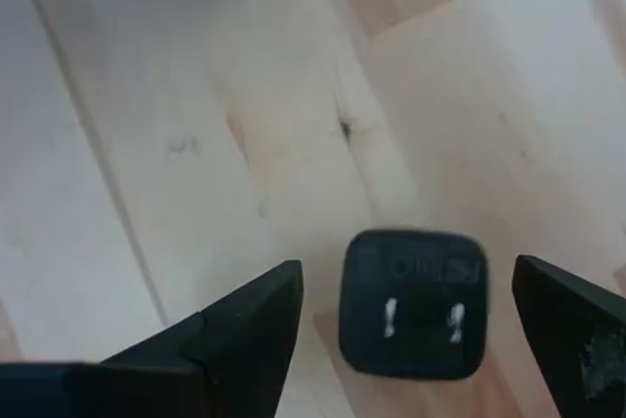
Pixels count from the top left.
[request] check: width of the black plug block < 50 millimetres? Answer in JSON.
[reply] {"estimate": true}
[request] At what distance from the camera does the black plug block appear, in mm? Answer in JSON.
[reply] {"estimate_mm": 88}
